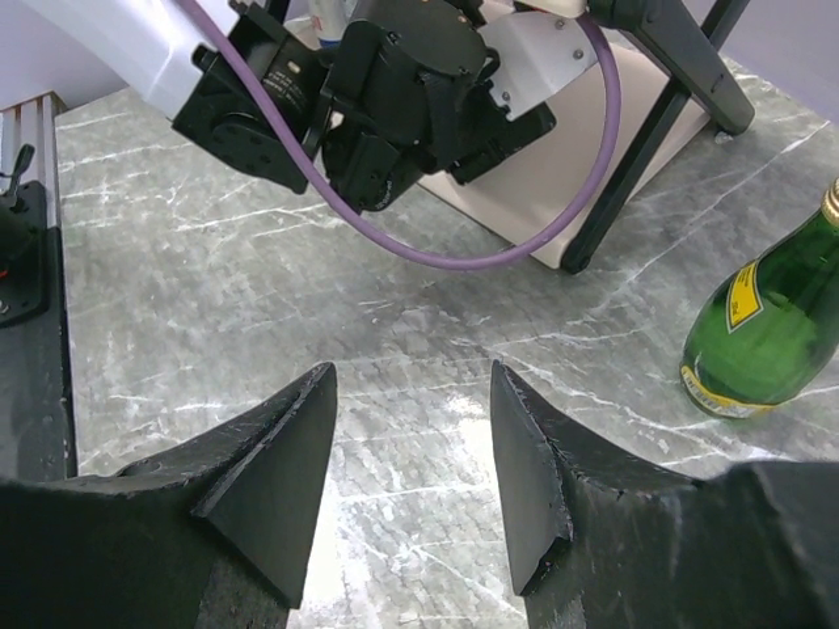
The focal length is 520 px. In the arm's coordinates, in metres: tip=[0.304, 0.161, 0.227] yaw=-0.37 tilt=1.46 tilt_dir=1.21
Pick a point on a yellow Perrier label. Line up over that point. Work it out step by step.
Yellow Perrier label: pixel (743, 298)
Going straight down, the gripper lands at: (471, 525)
Offset right in the image ≈ 0.153 m
Offset up in the image ≈ 0.084 m
Image right, in the arm's axes = (cos(yaw), sin(yaw)) = (cos(-0.37), sin(-0.37)) = (0.932, -0.362)
Image up, in the arm's axes = (-sin(yaw), cos(yaw)) = (0.362, 0.932)
Move = offset right * image right + offset up * image up = 0.153 * (0.932, -0.362) + 0.084 * (0.362, 0.932) = (0.173, 0.023) m
New position = tip + move = (0.304, 0.161) + (0.173, 0.023) = (0.477, 0.184) m
Length of the move = sqrt(0.173^2 + 0.023^2) = 0.175 m
Lined up before the move (within 0.02 m)? 0.175 >= 0.02, so no
